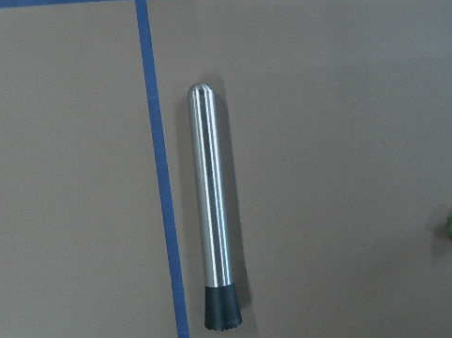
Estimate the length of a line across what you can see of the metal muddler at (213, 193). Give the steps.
Physical size ≈ 20.8 cm
Edges: (205, 84), (224, 329)
Apparent size = √((224 − 205)² + (329 − 84)²) = 246 px
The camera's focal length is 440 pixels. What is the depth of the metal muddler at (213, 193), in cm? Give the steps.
Depth = focal length × physical size ÷ apparent size = 440 × 20.8 ÷ 246 = 37.2 cm
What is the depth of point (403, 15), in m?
0.422
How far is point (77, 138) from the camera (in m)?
0.372
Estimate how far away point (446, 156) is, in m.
0.425
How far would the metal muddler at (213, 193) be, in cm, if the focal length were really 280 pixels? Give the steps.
Depth = focal length × physical size ÷ apparent size = 280 × 20.8 ÷ 246 = 23.7 cm
